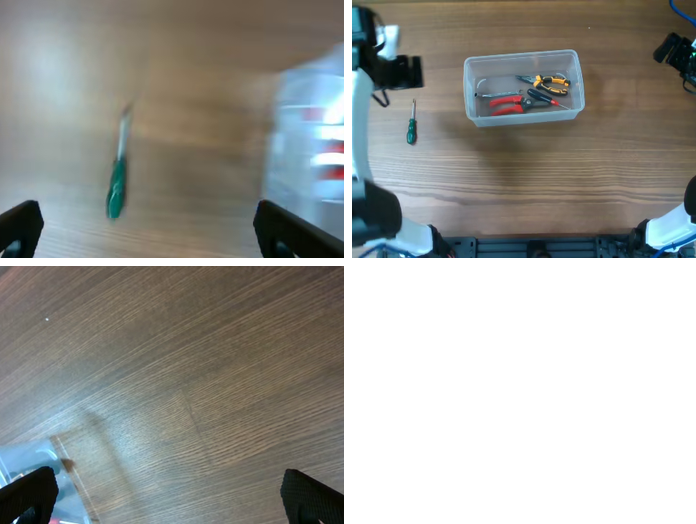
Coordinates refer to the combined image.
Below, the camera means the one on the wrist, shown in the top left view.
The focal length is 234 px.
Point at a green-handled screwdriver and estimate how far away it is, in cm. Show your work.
Pixel: (118, 186)
Opposite edges: (113, 218), (127, 107)
Size in pixels = √((127 − 113)² + (218 − 107)²) = 112 px
Actual size ≈ 14.0 cm
Distance = focal length × actual size / size in pixels = 234 × 14.0 / 112 = 29.2 cm
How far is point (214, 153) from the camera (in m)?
0.290
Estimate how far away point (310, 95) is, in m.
0.284
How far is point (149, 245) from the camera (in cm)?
30.1
